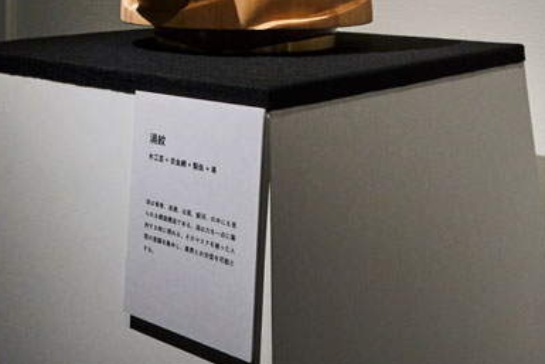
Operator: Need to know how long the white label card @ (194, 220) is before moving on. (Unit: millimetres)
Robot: Approx. 249 mm
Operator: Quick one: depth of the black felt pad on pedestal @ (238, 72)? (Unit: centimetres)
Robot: Approx. 151.6 cm
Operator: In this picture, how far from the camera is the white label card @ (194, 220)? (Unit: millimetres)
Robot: Approx. 1454 mm
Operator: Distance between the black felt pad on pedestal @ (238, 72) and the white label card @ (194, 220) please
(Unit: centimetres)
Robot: Approx. 16.9 cm
